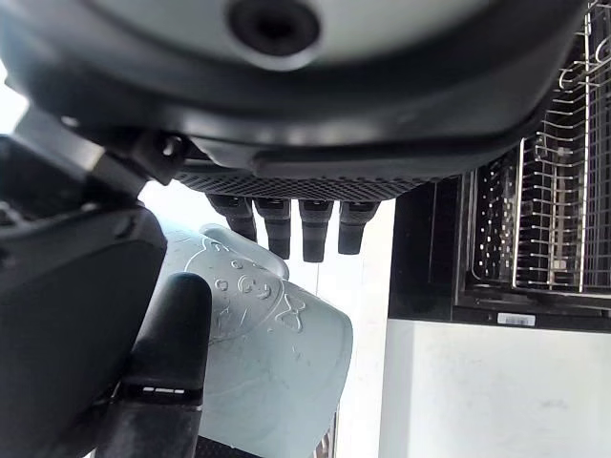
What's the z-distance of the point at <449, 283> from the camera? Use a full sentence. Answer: From the viewpoint of this photo, the point at <449, 283> is 16.0 in away.
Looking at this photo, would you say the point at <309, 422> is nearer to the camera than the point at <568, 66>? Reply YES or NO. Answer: YES
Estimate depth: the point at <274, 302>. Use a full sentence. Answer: Relative to the camera, the point at <274, 302> sits at a depth of 4.9 in.
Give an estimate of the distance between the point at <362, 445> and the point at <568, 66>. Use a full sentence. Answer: Going straight from the point at <362, 445> to the point at <568, 66> covers 26.1 in.
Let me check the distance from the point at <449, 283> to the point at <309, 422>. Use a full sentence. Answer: As the crow flies, the point at <449, 283> to the point at <309, 422> is 13.9 in.
